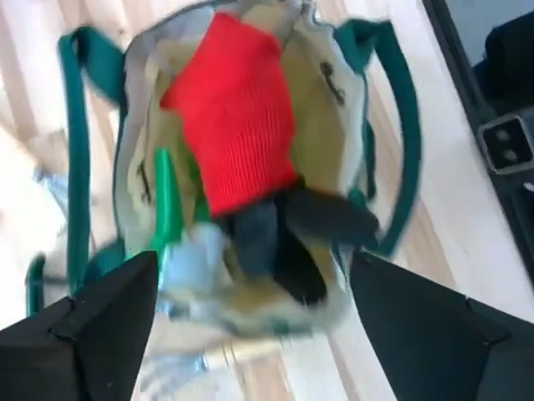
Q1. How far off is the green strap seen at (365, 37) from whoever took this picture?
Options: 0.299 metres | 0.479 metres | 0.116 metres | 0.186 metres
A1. 0.186 metres

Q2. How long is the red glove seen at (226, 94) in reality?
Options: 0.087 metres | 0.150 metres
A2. 0.087 metres

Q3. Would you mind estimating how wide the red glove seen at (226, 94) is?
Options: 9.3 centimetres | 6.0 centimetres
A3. 6.0 centimetres

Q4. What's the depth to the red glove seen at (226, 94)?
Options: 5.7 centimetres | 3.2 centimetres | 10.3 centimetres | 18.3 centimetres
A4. 18.3 centimetres

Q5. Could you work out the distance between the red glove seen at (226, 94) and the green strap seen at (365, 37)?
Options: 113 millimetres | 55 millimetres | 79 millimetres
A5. 79 millimetres

